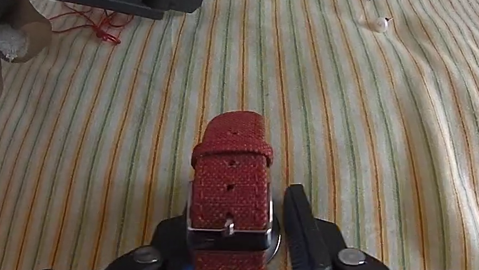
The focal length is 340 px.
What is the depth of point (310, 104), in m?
0.153
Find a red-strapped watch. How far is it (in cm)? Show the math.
Position in the image: (232, 225)
Edge pixels: (187, 214), (272, 212)
Size in the image = sqrt((272 - 187)^2 + (214 - 212)^2) = 85 px
Real size ≈ 2.1 cm
Depth = focal length * real size / size in the image = 340 * 2.1 / 85 = 8.4 cm
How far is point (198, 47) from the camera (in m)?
0.179
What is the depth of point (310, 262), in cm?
7.6
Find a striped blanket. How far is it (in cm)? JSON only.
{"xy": [452, 138], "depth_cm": 13.9}
